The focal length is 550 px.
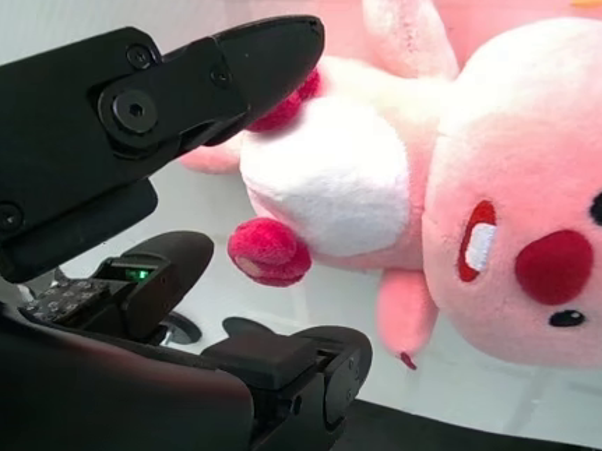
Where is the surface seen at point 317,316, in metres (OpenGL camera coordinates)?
(0.012, -0.070, -0.421)

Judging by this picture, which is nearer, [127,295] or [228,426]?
[228,426]

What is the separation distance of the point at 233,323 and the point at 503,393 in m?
0.225

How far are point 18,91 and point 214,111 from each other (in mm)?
32

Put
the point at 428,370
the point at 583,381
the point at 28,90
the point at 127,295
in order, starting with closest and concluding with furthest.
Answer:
the point at 28,90 → the point at 127,295 → the point at 583,381 → the point at 428,370

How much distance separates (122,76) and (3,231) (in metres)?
0.029

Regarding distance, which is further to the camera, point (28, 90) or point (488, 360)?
point (488, 360)

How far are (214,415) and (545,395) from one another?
1.291 feet

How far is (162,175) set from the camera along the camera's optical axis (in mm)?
348

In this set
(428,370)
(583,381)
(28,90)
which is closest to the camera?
(28,90)

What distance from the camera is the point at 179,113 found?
90 millimetres

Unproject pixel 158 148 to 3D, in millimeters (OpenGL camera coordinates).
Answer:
(-23, 12, -89)

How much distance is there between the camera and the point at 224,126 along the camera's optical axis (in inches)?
3.96

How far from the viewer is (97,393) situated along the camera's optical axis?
6.5 centimetres

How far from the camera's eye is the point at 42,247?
0.252ft

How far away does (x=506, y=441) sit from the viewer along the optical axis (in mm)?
798

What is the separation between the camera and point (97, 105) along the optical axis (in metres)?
0.081

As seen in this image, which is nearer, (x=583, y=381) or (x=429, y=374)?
(x=583, y=381)

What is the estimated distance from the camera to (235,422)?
0.081m

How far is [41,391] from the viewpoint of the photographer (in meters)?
0.060

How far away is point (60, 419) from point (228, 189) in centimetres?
28.1

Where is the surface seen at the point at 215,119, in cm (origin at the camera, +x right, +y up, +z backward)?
(-1.5, 1.8, -9.5)

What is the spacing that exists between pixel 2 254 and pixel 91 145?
0.066 feet
